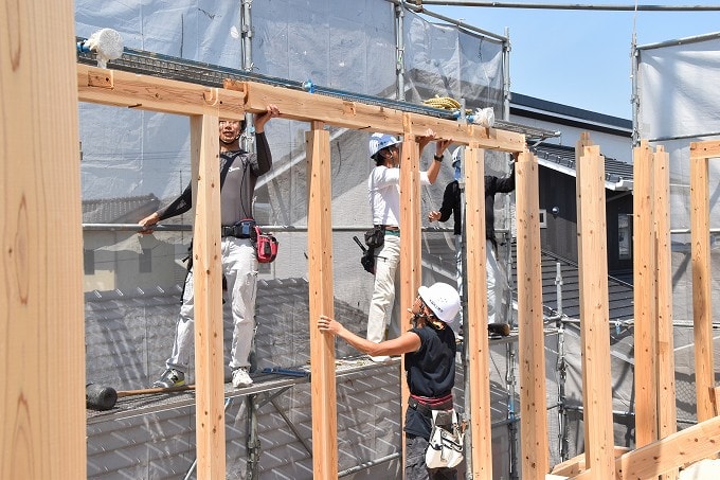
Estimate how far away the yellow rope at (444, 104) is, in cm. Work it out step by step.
Edge pixels: (423, 100), (461, 106)
Actual span: about 30.2 cm
Span in the image = sqrt((461 - 423)^2 + (106 - 100)^2) = 38 px
Focal length: about 830 px
Distance from the camera = focal length * actual span / span in the image = 830 * 30.2 / 38 = 659.6 cm
